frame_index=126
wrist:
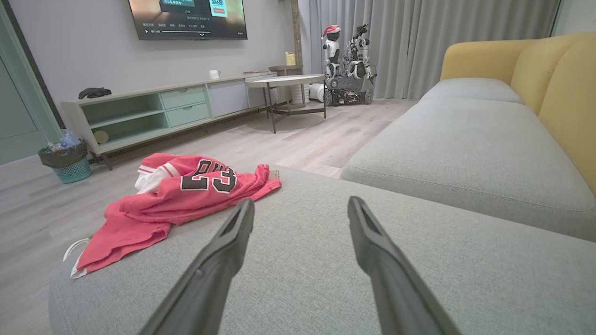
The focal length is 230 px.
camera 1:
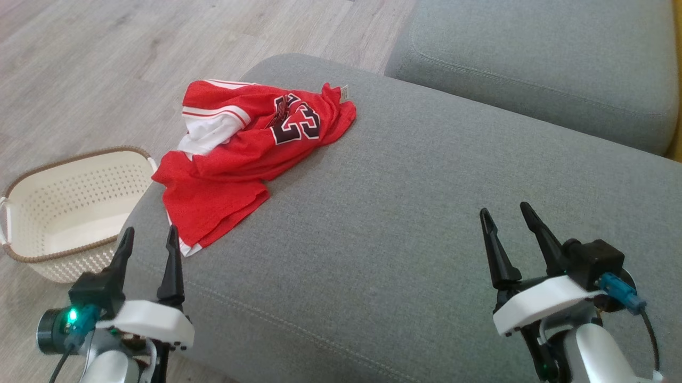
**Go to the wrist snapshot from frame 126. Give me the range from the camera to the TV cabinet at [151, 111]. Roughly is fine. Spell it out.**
two hundred two centimetres

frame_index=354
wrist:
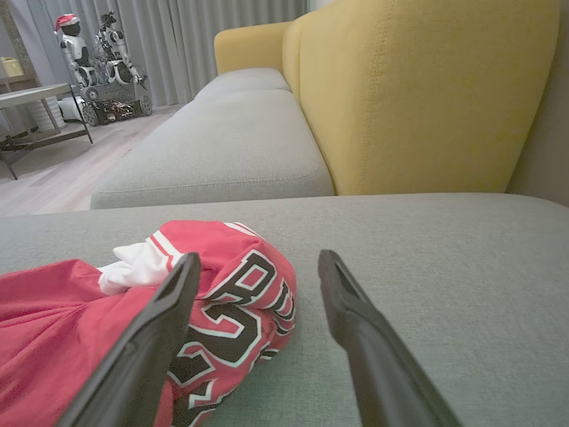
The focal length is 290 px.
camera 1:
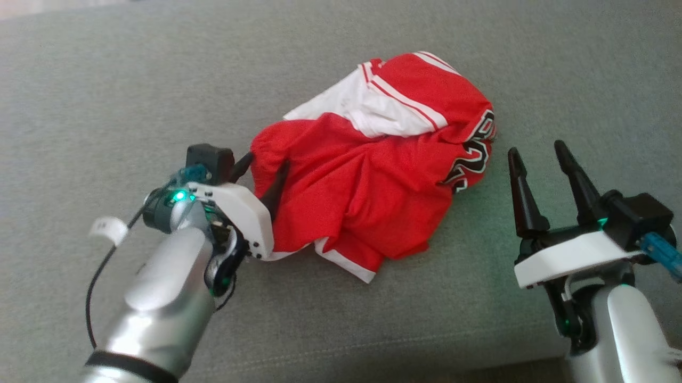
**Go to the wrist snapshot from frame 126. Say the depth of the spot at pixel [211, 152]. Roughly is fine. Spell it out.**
one hundred eighty-nine centimetres

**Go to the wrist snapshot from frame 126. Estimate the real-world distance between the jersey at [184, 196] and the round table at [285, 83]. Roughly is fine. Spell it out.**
one hundred ninety-two centimetres

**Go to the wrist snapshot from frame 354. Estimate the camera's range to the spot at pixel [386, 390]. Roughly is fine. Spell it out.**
six centimetres

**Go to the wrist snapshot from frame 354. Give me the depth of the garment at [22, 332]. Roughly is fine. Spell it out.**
seventeen centimetres

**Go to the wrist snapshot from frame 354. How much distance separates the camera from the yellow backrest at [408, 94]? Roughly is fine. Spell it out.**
fifty centimetres

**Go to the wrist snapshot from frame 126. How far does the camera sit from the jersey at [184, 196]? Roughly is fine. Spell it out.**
thirty-eight centimetres

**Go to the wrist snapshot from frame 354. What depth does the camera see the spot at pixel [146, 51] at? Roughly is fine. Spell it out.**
three hundred thirty-two centimetres

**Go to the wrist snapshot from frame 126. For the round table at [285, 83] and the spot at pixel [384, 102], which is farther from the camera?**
the spot at pixel [384, 102]

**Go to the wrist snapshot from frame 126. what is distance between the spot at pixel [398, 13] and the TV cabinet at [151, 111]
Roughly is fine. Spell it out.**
three hundred twenty-eight centimetres

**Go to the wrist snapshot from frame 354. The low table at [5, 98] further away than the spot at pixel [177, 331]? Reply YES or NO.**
YES

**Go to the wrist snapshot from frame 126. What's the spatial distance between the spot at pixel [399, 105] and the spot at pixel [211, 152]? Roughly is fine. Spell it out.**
two hundred forty-six centimetres

